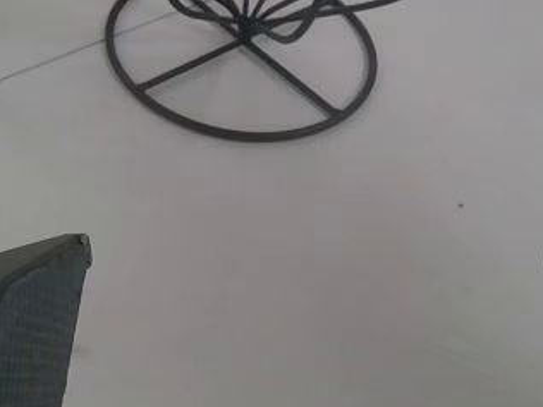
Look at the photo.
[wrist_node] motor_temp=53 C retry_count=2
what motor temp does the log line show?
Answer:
53 C
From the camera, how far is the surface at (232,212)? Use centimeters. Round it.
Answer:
roughly 26 cm
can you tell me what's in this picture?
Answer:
a black stand with a round, ring-shaped base and curved rods sits on a pale, smooth surface, with a dark grey gripper finger poking in at the left edge.
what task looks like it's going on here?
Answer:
hard to tell, maybe approaching the stand
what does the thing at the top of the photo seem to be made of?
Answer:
metal, probably
